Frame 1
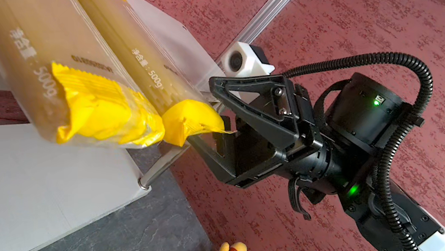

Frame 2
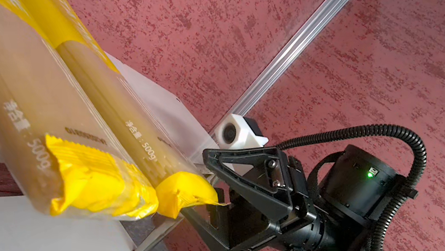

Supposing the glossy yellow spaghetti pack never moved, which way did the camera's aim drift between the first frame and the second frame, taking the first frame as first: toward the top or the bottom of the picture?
the top
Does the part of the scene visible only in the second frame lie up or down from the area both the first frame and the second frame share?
up
